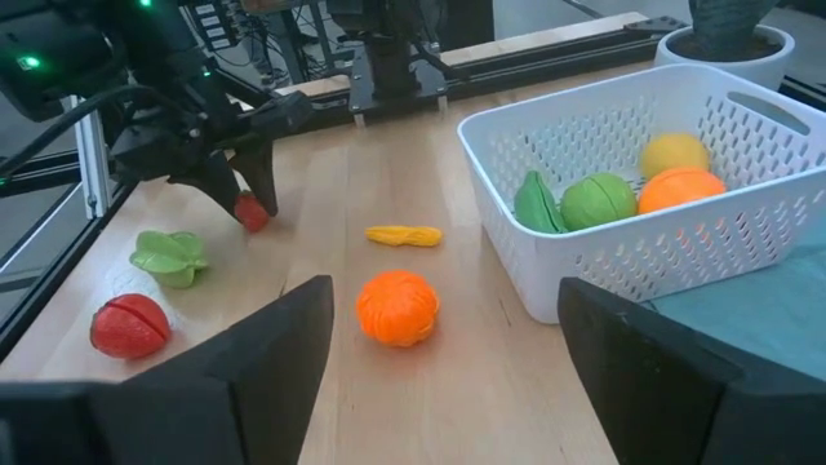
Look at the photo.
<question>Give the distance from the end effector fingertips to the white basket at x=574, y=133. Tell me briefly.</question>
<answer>approx 27.3 cm</answer>
